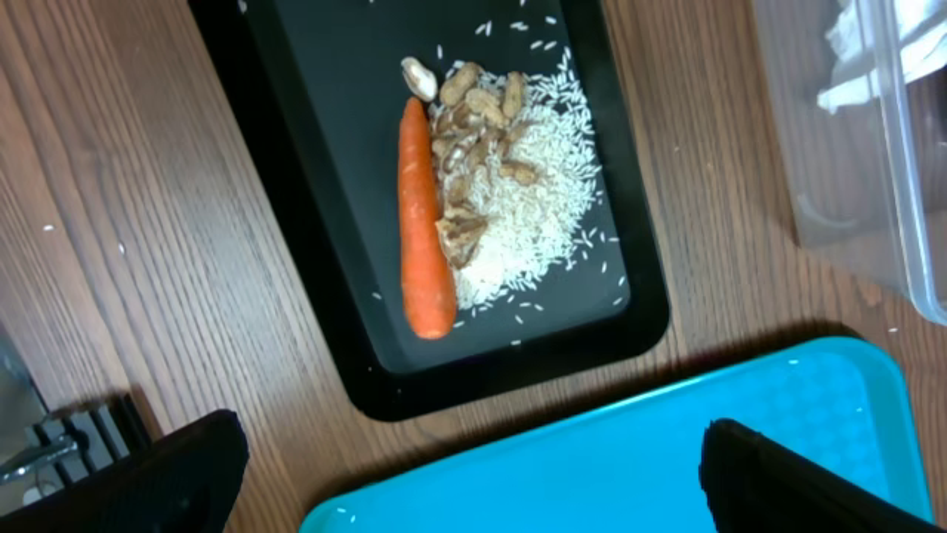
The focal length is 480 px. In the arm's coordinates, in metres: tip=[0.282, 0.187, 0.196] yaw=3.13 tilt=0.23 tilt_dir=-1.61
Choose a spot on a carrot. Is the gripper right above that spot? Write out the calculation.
Carrot: at (425, 274)
Spot straight below the gripper: (472, 258)
Gap right in the picture: about -0.026 m
Gap up in the picture: about -0.009 m
Picture right, in the arm's axes = (cos(yaw), sin(yaw)) = (cos(3.13), sin(3.13)) = (-1.000, 0.012)
Picture up, in the arm's axes = (-sin(yaw), cos(yaw)) = (-0.012, -1.000)
Move = gap right * picture right + gap up * picture up = -0.026 * (-1.000, 0.012) + (-0.009) * (-0.012, -1.000) = (0.026, 0.009) m
Target = tip + move = (0.282, 0.187) + (0.026, 0.009) = (0.308, 0.196) m
Length of the move = sqrt(0.026^2 + 0.009^2) = 0.028 m
Lined up (within 0.02 m)? 0.028 >= 0.02, so no
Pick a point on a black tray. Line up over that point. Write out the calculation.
Black tray: at (307, 54)
Spot straight below the gripper: (472, 258)
Gap right in the picture: about -0.093 m
Gap up in the picture: about 0.110 m
Picture right, in the arm's axes = (cos(yaw), sin(yaw)) = (cos(3.13), sin(3.13)) = (-1.000, 0.012)
Picture up, in the arm's axes = (-sin(yaw), cos(yaw)) = (-0.012, -1.000)
Move = gap right * picture right + gap up * picture up = -0.093 * (-1.000, 0.012) + 0.110 * (-0.012, -1.000) = (0.092, -0.111) m
Target = tip + move = (0.282, 0.187) + (0.092, -0.111) = (0.374, 0.076) m
Length of the move = sqrt(0.092^2 + (-0.111)^2) = 0.144 m
Lined up before the move (within 0.02 m)? 0.144 >= 0.02, so no
